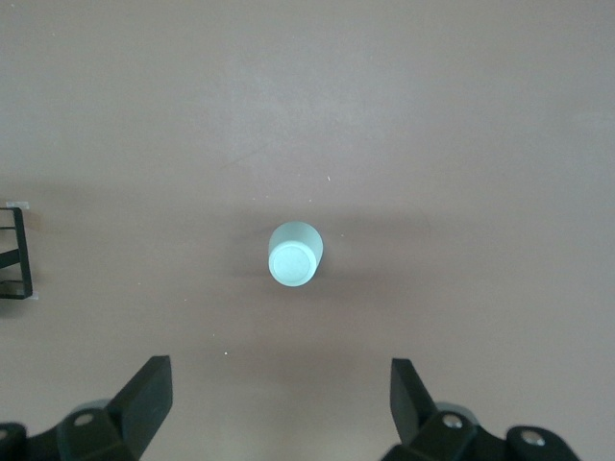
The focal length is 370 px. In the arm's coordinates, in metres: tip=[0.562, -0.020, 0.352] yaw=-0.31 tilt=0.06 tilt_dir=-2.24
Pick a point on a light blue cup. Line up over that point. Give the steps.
Light blue cup: at (295, 244)
Going straight down, the gripper lands at: (303, 242)
Error right in the image ≈ -0.009 m
Error up in the image ≈ -0.001 m
Image right, in the arm's axes = (cos(yaw), sin(yaw)) = (cos(-0.31), sin(-0.31)) = (0.952, -0.305)
Image up, in the arm's axes = (-sin(yaw), cos(yaw)) = (0.305, 0.952)
Move = error right · image right + error up · image up = -0.009 · (0.952, -0.305) + (-0.001) · (0.305, 0.952) = (-0.009, 0.002) m
Target = tip + move = (0.562, -0.020) + (-0.009, 0.002) = (0.553, -0.018) m
Length of the move = √((-0.009)² + 0.002²) = 0.009 m
Lined up already (within 0.02 m)? 0.009 < 0.02, so yes
